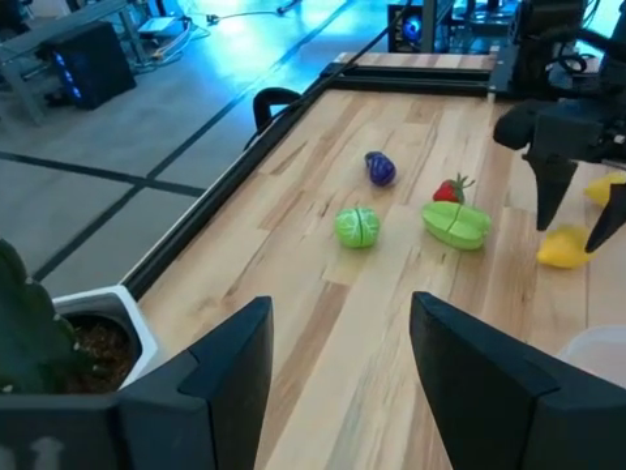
With the gripper as reference, the yellow lemon at x=561, y=253 sits to the right.
Measured from the fingertips, the strawberry at x=450, y=189 is 44.6 cm away.
Depth-wise, along the approach, the yellow lemon at x=561, y=253 lies in front of the fingers by 28.8 cm.
